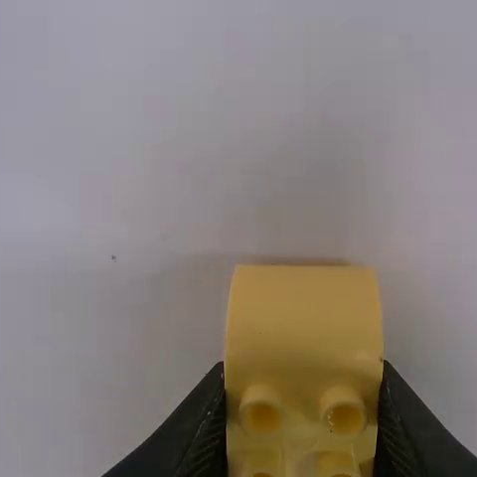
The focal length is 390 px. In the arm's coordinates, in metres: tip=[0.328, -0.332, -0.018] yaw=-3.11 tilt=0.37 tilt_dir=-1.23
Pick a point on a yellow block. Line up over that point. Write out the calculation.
Yellow block: pixel (304, 318)
Spot straight below the gripper: (297, 383)
Error right in the image ≈ 0.003 m
Error up in the image ≈ 0.020 m
Image right, in the arm's axes = (cos(yaw), sin(yaw)) = (cos(-3.11), sin(-3.11)) = (-1.000, -0.032)
Image up, in the arm's axes = (-sin(yaw), cos(yaw)) = (0.032, -1.000)
Move = error right × image right + error up × image up = 0.003 × (-1.000, -0.032) + 0.020 × (0.032, -1.000) = (-0.002, -0.020) m
Goal = tip + move = (0.328, -0.332) + (-0.002, -0.020) = (0.326, -0.352) m
Distance to move = √((-0.002)² + (-0.020)²) = 0.02010 m
Already lined up (within 0.02 m)? 0.02010 ≥ 0.02, so no
